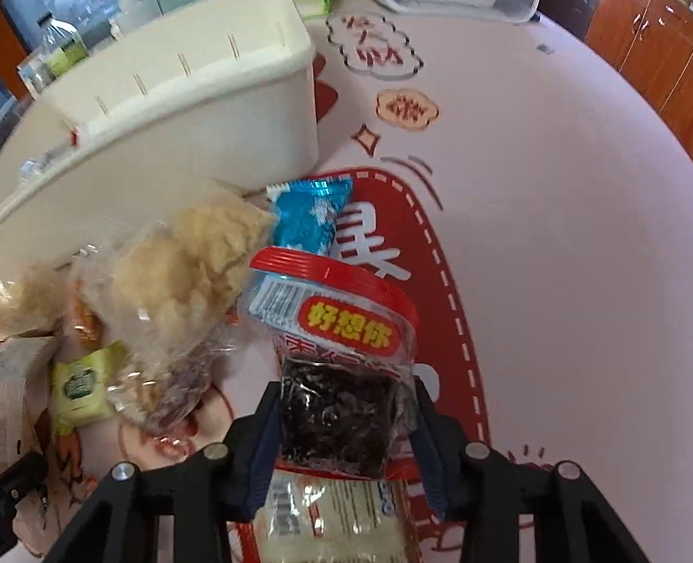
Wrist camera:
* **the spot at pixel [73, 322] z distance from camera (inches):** 5.9
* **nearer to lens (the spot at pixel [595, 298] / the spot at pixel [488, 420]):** spot at pixel [488, 420]
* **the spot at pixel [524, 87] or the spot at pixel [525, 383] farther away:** spot at pixel [524, 87]
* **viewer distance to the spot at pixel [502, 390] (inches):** 5.5
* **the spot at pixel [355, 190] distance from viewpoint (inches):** 7.6
